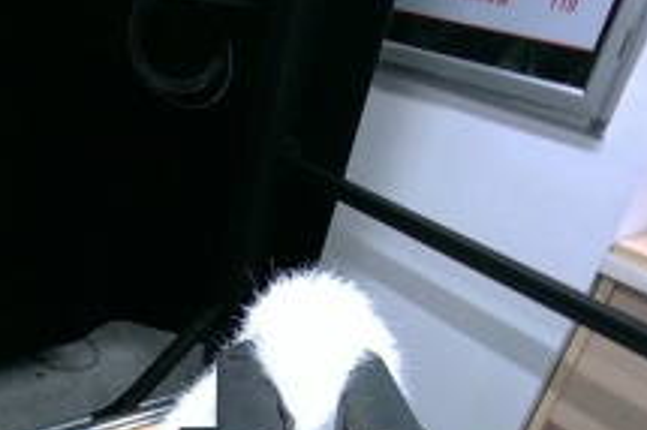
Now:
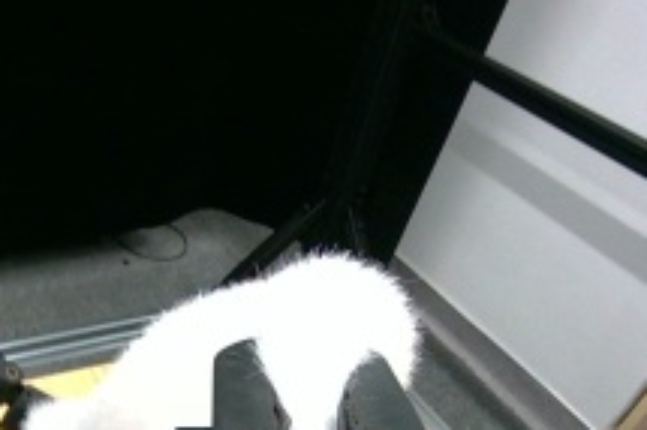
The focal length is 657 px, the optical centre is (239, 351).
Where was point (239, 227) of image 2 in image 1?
[146, 334]
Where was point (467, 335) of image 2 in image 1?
hidden
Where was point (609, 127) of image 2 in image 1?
[440, 231]
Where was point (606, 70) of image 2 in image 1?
[440, 183]
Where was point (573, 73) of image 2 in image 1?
[416, 186]
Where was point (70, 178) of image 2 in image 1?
out of view
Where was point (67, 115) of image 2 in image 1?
out of view
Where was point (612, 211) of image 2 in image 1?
[464, 297]
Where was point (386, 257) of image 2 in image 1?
hidden
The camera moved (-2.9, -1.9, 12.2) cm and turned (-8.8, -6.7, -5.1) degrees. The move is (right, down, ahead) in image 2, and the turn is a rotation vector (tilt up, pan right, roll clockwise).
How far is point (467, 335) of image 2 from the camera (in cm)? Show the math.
Match in image 1: hidden, so can't triangulate
Depth ≈ 167.3 cm
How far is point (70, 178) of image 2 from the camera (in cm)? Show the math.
Match in image 1: out of view, so can't triangulate
Depth ≈ 150.7 cm
